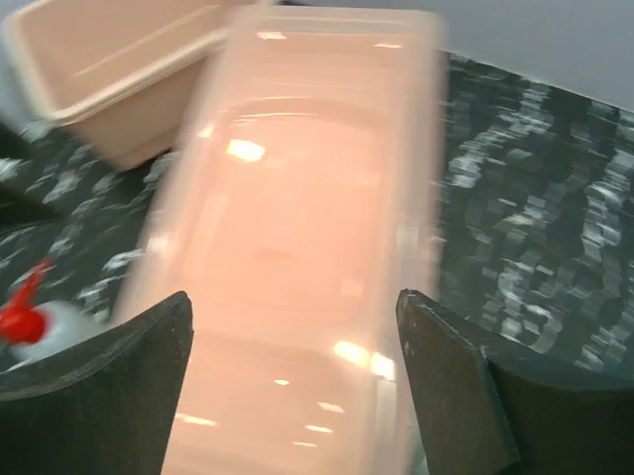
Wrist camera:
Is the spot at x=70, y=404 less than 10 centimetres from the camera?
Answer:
yep
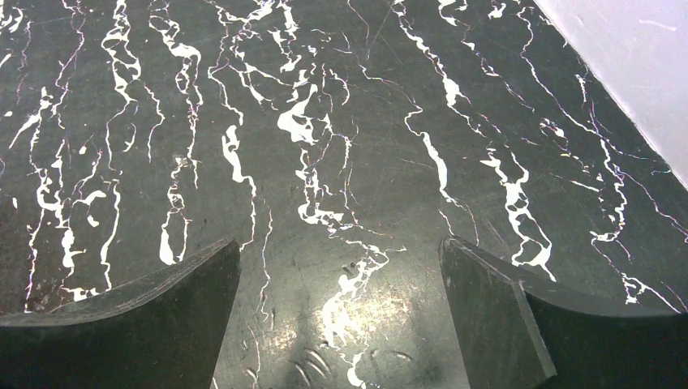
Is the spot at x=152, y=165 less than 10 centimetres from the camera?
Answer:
nope
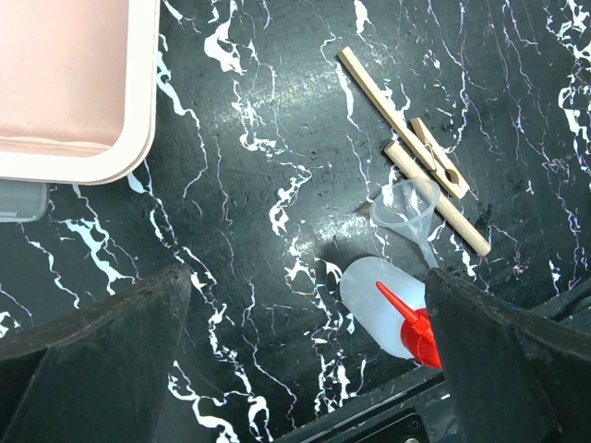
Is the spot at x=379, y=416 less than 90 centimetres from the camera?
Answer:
yep
